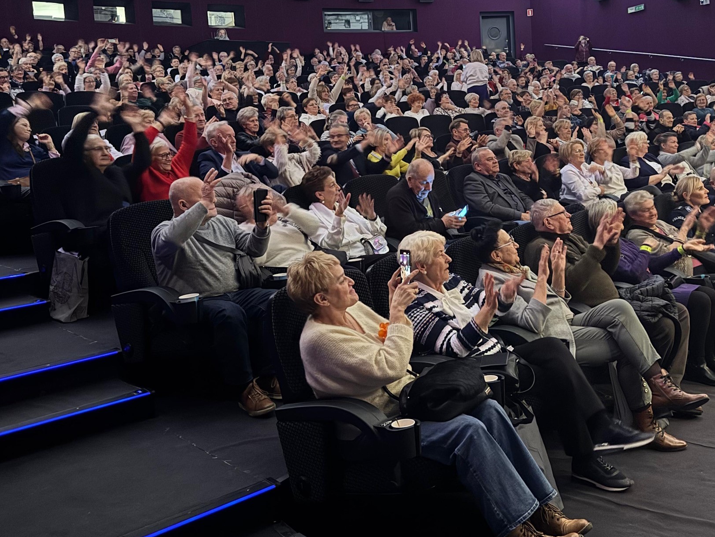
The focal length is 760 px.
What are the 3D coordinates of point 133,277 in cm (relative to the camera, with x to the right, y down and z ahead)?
(-74, 3, 259)

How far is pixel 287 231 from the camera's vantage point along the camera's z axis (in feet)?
9.78

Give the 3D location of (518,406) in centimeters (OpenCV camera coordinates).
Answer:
(44, 37, 204)

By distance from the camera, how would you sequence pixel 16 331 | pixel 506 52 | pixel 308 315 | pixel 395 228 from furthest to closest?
1. pixel 506 52
2. pixel 395 228
3. pixel 16 331
4. pixel 308 315

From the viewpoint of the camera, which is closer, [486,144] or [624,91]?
[486,144]

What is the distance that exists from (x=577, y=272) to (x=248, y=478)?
147 centimetres

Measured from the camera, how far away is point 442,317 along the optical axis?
223 cm

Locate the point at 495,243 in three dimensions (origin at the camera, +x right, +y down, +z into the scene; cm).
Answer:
(48, -9, 263)

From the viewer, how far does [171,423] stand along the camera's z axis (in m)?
2.40

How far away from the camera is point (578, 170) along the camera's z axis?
426cm

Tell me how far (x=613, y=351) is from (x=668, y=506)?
62cm

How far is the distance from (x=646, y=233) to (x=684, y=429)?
998 mm

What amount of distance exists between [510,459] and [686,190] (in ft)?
7.68

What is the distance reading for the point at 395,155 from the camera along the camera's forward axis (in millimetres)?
4358

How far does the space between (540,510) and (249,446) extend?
0.83m

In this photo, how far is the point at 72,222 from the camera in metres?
2.94

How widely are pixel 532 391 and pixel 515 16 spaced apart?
45.5ft

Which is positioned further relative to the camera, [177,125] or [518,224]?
[177,125]

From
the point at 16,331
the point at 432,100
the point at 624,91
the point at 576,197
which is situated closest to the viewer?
the point at 16,331

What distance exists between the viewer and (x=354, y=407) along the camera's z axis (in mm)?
1780

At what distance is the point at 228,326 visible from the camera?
8.09ft

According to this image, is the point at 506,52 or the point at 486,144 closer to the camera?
the point at 486,144

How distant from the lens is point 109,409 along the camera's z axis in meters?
2.34
